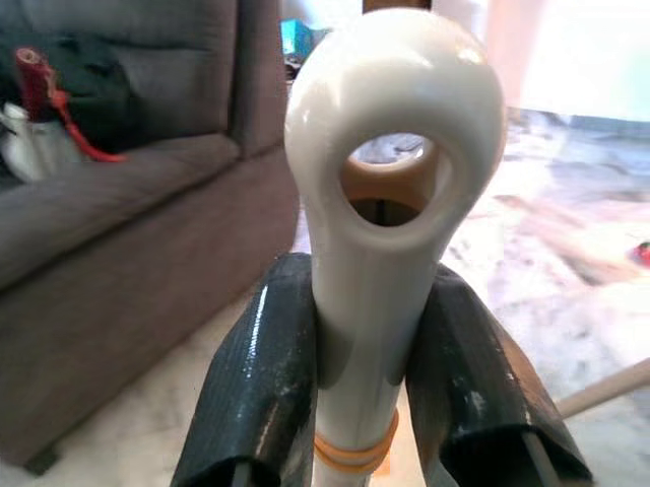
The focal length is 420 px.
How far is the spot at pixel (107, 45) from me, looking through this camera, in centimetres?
roughly 92.1 cm
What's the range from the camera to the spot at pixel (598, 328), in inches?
roughly 43.6 in
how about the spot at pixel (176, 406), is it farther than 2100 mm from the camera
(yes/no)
no
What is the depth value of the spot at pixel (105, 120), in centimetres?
roughly 81.8 cm
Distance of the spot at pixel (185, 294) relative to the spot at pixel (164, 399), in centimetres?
roughly 26.5 cm
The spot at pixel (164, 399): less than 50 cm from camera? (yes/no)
no
